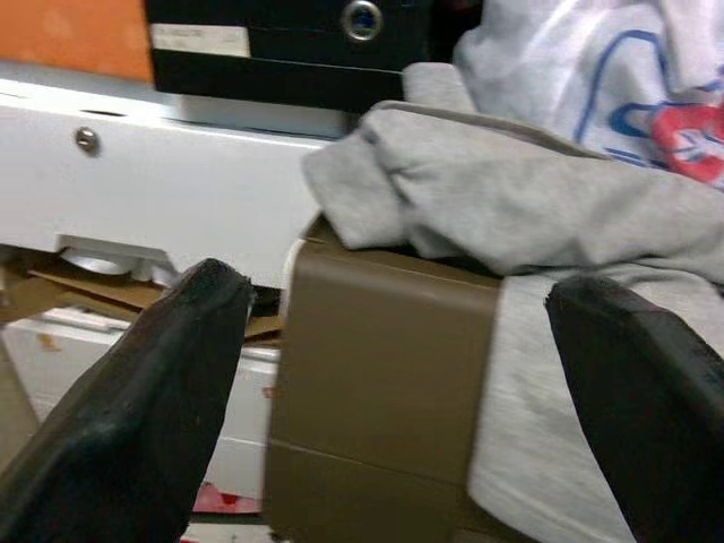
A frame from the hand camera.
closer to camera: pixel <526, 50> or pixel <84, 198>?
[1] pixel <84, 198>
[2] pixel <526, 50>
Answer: [2] pixel <526, 50>
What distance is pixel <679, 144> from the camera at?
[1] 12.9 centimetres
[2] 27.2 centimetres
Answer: [2] 27.2 centimetres
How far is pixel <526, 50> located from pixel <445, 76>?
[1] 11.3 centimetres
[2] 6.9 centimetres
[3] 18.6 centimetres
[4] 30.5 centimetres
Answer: [2] 6.9 centimetres
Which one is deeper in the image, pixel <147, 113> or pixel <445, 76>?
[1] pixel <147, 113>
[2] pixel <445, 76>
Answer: [1] pixel <147, 113>
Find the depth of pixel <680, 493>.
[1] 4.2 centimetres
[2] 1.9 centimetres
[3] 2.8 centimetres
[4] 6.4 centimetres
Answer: [4] 6.4 centimetres
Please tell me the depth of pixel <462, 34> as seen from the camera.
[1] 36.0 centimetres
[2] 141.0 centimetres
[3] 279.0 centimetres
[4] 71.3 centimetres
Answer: [1] 36.0 centimetres
